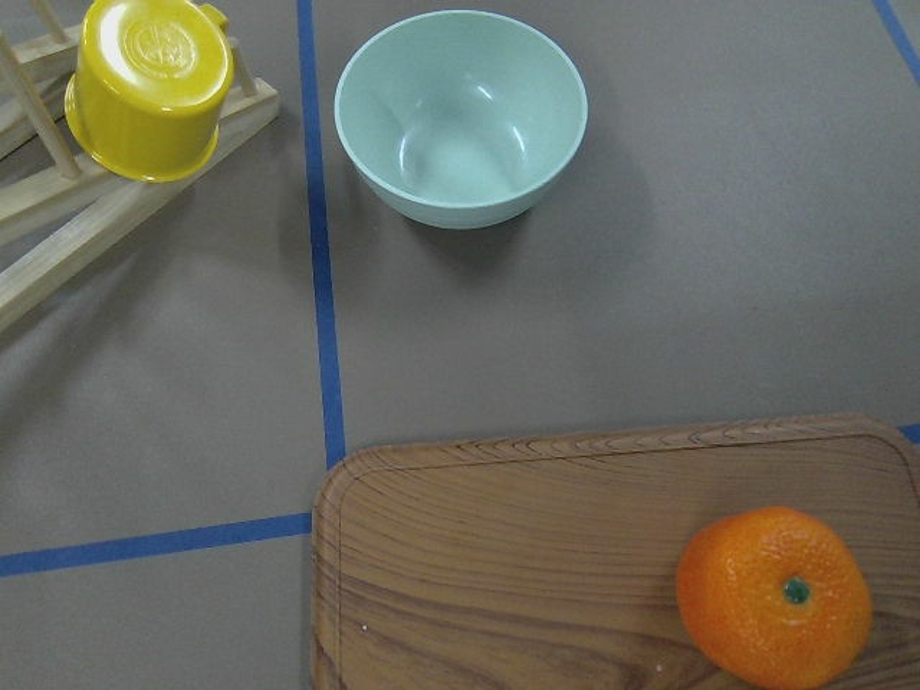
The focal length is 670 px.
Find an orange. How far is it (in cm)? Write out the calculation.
Position in the image: (772, 595)
Endpoints: (693, 642), (856, 560)
Apparent span = sqrt((856 - 693)**2 + (642 - 560)**2) = 182 px
Real span ~ 7.2 cm
Distance = focal length * real span / apparent span = 670 * 7.2 / 182 = 26.5 cm
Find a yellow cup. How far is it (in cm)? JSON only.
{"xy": [144, 88], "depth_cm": 29.9}
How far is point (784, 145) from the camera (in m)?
0.416
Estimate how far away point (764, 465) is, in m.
0.321
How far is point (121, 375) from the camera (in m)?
0.351
